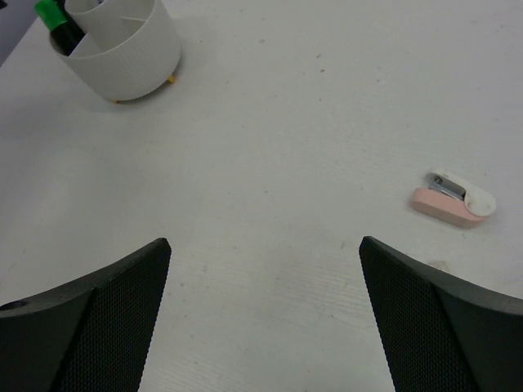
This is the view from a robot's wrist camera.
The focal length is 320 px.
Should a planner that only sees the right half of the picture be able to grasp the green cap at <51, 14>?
no
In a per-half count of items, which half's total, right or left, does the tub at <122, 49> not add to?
right
